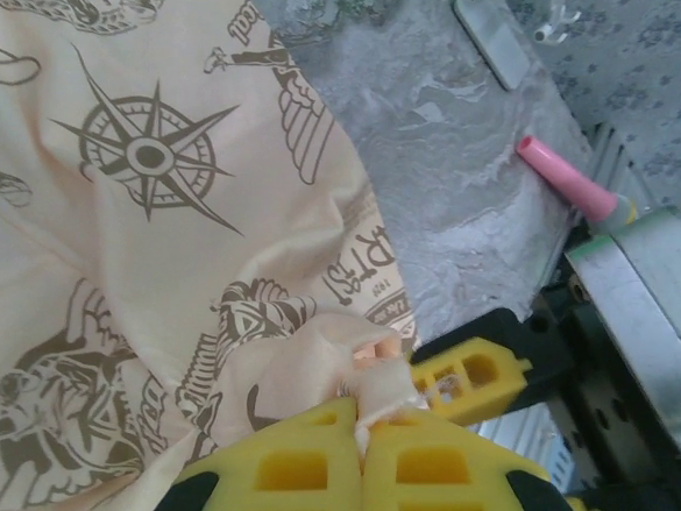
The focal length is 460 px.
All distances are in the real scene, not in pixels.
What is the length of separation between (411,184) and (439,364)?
24.0 centimetres

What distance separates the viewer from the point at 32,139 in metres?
0.220

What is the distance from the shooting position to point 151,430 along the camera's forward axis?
22.3cm

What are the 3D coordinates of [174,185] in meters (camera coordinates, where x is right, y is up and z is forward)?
(-0.093, 0.039, 0.257)

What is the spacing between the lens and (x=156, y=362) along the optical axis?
9.03 inches

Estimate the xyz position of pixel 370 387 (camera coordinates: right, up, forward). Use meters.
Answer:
(0.006, -0.025, 0.087)

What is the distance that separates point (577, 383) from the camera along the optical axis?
14.6 cm

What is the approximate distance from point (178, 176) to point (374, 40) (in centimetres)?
21.4

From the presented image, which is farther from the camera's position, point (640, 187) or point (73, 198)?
point (640, 187)

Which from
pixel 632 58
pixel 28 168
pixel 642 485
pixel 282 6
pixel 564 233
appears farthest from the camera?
pixel 632 58

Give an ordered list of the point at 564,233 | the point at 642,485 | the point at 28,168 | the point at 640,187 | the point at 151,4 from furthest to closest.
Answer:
the point at 640,187
the point at 564,233
the point at 151,4
the point at 28,168
the point at 642,485

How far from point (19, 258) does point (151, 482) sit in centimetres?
11.8

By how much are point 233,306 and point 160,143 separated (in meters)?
0.100

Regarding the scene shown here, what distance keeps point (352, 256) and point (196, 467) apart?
0.258m

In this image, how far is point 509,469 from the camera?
6.2cm

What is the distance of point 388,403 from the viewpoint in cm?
8.2

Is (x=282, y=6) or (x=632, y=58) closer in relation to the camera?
(x=282, y=6)

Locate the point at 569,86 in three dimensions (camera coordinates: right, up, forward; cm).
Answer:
(31.7, 23.3, 61.7)

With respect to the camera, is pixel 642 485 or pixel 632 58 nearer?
pixel 642 485

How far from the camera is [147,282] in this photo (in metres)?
0.240

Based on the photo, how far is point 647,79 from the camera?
56.1cm

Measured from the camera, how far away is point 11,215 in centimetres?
21.0

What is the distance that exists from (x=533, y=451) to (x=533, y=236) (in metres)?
0.203
